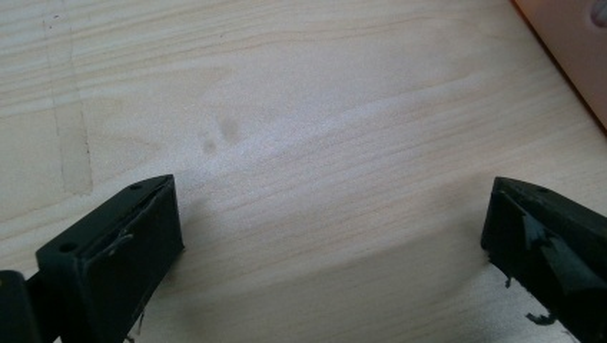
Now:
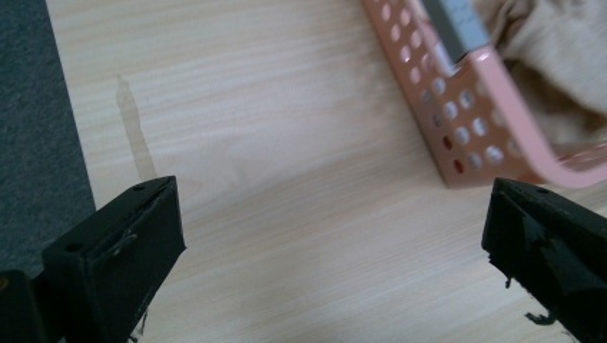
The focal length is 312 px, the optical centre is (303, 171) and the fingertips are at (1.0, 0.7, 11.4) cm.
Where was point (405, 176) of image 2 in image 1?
[532, 135]
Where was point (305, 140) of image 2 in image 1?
[341, 75]
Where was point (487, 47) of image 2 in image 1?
out of view
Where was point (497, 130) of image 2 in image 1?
out of view
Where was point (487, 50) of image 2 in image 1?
out of view
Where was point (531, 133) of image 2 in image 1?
out of view
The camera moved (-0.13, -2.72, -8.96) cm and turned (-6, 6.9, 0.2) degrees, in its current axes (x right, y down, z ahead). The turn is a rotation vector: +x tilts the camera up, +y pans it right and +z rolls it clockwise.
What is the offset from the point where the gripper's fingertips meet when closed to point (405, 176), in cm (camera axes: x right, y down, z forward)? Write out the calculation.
Same point in image 1: (532, 135)
Lens distortion: small
Without the rotation = (532, 135) rotated by (6, -6.9, -0.2) degrees = (482, 105)
Disparity in x = 482 - 405 = 77 px
Pixels from centre = 482 - 303 = 179 px
Depth = (focal length * move right - pixels from centre * move ahead) / disparity = (312 * (-0.13) - 179 * (-8.96)) / 77 = (-40.56 - (-1603.84)) / 77 = 1563.28 / 77 = 20.3 cm
Right of the camera = (x - centre x) * depth / focal length = (405 - 303) * 20.3 / 312 = 6.6 cm
Down from the camera = (y - centre y) * depth / focal length = (176 - 171) * 20.3 / 312 = 0.3 cm
From the fingertips = (right, down, depth) - fingertips = (6.6, 0.3, 20.3) - (1.0, 0.7, 11.4) = (5.6, -0.4, 8.9) cm
Between the fingers? no
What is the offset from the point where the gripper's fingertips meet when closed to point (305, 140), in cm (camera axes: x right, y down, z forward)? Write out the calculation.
Same point in image 1: (341, 75)
Lens distortion: small
Without the rotation = (341, 75) rotated by (6, -6.9, -0.2) degrees = (304, 39)
Disparity in y = 39 - 140 = -101 px
Pixels from centre = 39 - 171 = -132 px
Depth = (focal length * move down - pixels from centre * move ahead) / disparity = (312 * (-2.72) - (-132) * (-8.96)) / (-101) = (-848.64 - 1182.72) / (-101) = -2031.36 / (-101) = 20.1 cm
Right of the camera = (x - centre x) * depth / focal length = (305 - 303) * 20.1 / 312 = 0.1 cm
Down from the camera = (y - centre y) * depth / focal length = (140 - 171) * 20.1 / 312 = -2.0 cm
From the fingertips = (right, down, depth) - fingertips = (0.1, -2.0, 20.1) - (1.0, 0.7, 11.4) = (-0.9, -2.7, 8.7) cm
Between the fingers? no
